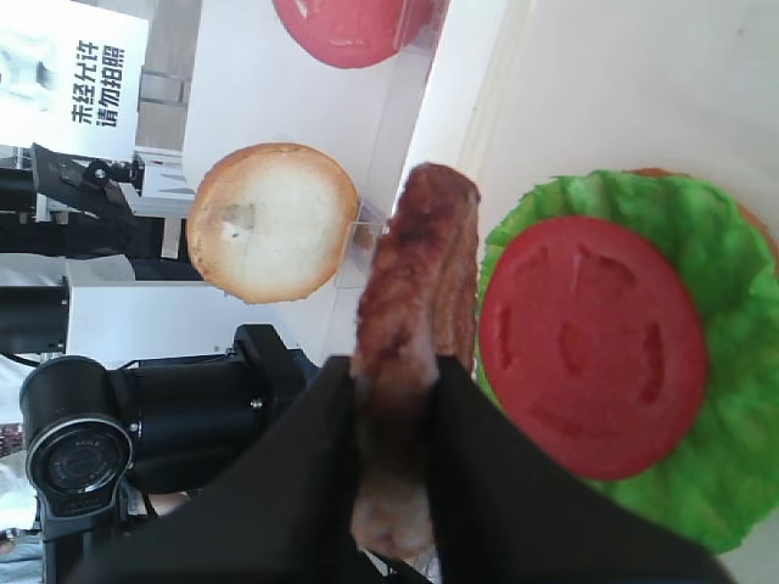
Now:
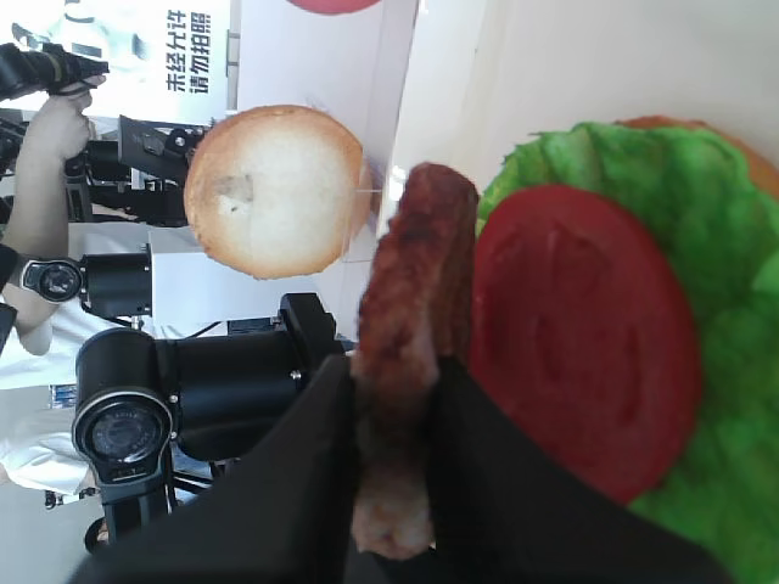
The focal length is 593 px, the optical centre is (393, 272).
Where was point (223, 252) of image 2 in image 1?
[220, 276]
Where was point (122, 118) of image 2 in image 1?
[36, 147]
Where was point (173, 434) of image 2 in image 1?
[130, 464]
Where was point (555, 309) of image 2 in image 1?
[578, 317]
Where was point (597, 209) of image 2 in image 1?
[618, 236]
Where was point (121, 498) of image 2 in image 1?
[66, 534]
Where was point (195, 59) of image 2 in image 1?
[105, 92]
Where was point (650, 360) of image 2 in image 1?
[667, 351]
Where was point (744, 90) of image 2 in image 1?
[720, 153]
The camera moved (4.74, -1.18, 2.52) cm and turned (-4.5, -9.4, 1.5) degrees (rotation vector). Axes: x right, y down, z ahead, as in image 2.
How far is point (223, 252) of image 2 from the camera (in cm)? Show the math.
Match in image 1: (220, 276)
Lens distortion: small
Corrected for the turn = (220, 276) rotated by (4.5, 9.4, -1.5) degrees = (321, 233)
Shift in x = 321 − 223 = 98 px
Pixels from centre = 321 − 393 = -72 px
Depth = (focal length × move right − pixels from centre × move ahead) ÷ shift = (593 × 4.74 − (-72) × 2.52) ÷ 98 = (2810.82 − (-181.44)) ÷ 98 = 2992.26 ÷ 98 = 30.5 cm
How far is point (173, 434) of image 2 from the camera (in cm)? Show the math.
Match in image 1: (130, 464)
Lens distortion: small
Corrected for the turn = (130, 464) rotated by (4.5, 9.4, -1.5) degrees = (248, 410)
Shift in x = 248 − 173 = 75 px
Pixels from centre = 248 − 393 = -145 px
Depth = (focal length × move right − pixels from centre × move ahead) ÷ shift = (593 × 4.74 − (-145) × 2.52) ÷ 75 = (2810.82 − (-365.4)) ÷ 75 = 3176.22 ÷ 75 = 42.3 cm
